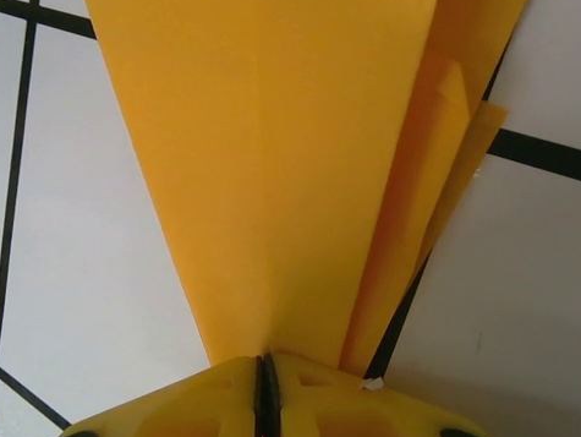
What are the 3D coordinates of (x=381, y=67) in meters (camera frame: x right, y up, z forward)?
(0.013, 0.022, 0.072)

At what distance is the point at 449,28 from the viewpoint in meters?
0.069

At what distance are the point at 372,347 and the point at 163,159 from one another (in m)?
0.053

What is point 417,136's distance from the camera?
0.073m

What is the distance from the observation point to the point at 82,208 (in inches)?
4.36

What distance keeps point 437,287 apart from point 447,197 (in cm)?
1.5

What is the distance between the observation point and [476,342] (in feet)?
0.255

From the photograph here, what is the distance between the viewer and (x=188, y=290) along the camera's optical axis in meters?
0.098

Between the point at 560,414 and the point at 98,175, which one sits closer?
the point at 560,414

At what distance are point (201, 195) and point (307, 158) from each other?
24mm

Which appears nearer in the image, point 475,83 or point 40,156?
point 475,83

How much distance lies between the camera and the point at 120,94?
0.097m

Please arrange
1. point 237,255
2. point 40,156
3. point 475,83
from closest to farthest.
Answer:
point 475,83 < point 237,255 < point 40,156

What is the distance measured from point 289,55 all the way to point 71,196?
66 millimetres

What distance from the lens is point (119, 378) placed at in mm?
114

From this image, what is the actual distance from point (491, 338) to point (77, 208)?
0.298 feet

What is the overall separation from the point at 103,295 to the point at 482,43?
94 mm

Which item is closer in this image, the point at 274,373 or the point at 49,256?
the point at 274,373

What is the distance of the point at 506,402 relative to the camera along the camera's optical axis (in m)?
0.077

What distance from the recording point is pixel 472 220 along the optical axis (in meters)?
0.075

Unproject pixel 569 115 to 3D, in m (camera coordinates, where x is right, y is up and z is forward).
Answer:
(0.038, 0.014, 0.068)

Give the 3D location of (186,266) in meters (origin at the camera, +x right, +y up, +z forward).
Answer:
(-0.021, -0.010, 0.097)

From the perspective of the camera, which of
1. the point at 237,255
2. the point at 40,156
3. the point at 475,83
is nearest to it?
the point at 475,83
